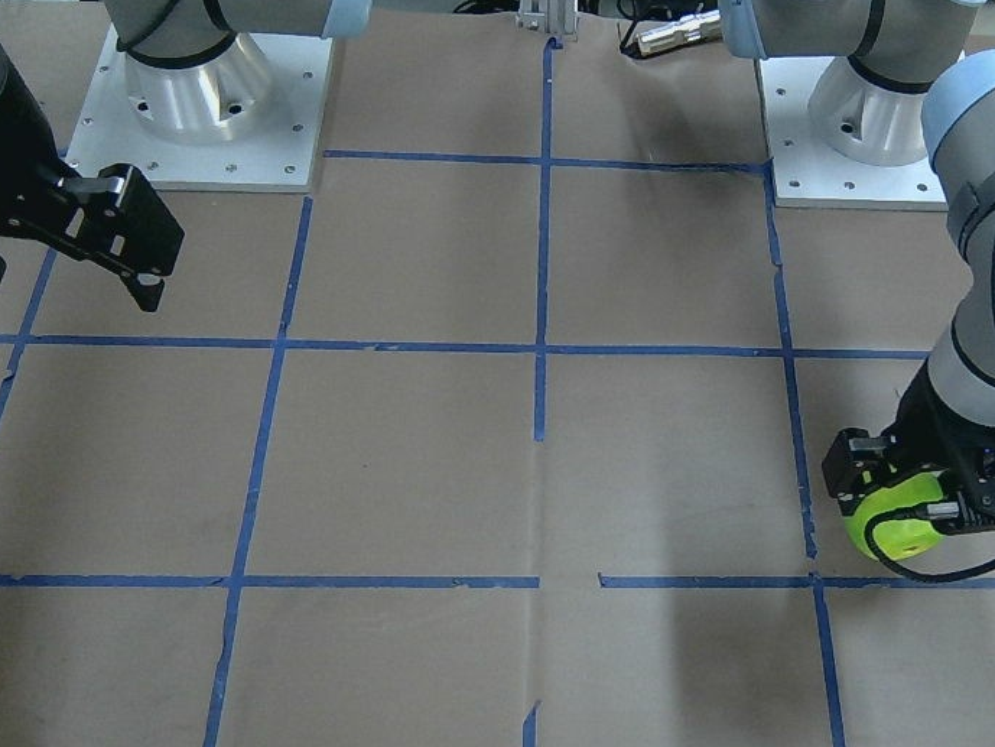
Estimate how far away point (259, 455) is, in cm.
90.2
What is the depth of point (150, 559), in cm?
84.4
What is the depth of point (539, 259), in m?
1.028
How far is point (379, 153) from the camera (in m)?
1.089
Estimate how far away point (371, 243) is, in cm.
102.9
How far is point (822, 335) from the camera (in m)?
0.993
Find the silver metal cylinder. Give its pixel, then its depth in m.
(676, 32), 1.177 m
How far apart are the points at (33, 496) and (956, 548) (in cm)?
80.7
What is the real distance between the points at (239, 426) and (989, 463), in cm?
64.4
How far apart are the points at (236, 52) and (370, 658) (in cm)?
63.6
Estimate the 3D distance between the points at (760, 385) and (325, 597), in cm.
43.9
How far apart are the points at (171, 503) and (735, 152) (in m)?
0.681
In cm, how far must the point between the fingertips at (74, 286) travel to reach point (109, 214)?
11.6
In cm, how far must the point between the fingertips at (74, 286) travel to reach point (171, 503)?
33.4
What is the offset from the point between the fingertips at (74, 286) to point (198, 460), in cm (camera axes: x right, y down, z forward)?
-6.1, 10.8, 31.8
